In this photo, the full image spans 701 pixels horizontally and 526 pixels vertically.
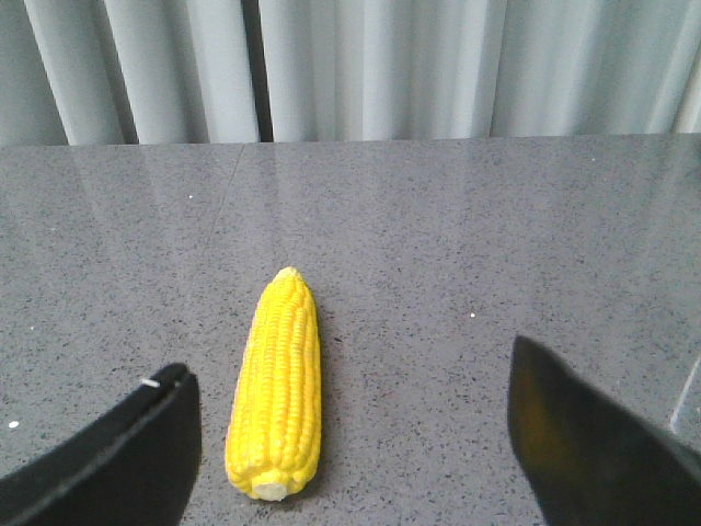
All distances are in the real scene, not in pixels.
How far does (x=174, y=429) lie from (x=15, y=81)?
0.72 meters

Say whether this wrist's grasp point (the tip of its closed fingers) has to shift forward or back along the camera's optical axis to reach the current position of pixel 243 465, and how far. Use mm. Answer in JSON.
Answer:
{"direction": "forward", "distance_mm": 157}

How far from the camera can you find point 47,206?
1.844ft

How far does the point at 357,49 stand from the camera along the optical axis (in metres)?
0.64

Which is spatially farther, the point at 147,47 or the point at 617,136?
the point at 617,136

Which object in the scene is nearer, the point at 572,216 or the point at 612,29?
the point at 572,216

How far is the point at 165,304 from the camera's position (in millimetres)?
433

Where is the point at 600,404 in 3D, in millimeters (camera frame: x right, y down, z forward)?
(41, 25, 89)

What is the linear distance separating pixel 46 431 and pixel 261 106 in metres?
0.47

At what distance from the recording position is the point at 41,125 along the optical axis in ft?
2.31

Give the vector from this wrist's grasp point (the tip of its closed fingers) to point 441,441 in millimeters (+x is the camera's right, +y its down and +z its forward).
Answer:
(54, 82, 208)

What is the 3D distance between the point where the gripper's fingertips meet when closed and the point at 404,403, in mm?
243

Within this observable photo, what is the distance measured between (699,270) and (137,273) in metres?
0.48

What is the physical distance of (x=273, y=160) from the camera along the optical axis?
25.34 inches

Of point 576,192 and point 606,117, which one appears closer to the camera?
point 576,192

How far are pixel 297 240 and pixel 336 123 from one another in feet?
0.85

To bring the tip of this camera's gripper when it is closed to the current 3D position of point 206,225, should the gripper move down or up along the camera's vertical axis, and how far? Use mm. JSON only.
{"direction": "up", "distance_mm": 57}

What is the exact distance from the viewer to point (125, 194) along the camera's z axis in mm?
581

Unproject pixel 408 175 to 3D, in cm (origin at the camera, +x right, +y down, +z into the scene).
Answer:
(6.9, -8.4, 60.7)

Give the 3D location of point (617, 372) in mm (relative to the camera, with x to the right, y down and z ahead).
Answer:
(182, 82, 366)

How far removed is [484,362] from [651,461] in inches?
12.24

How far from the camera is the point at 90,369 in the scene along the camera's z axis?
0.38m

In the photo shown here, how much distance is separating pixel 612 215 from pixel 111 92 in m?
0.60

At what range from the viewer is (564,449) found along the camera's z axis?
92 mm

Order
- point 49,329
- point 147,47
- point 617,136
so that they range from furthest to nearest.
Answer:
1. point 617,136
2. point 147,47
3. point 49,329

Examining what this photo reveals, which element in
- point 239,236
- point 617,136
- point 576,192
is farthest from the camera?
point 617,136

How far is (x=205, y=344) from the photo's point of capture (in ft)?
1.29
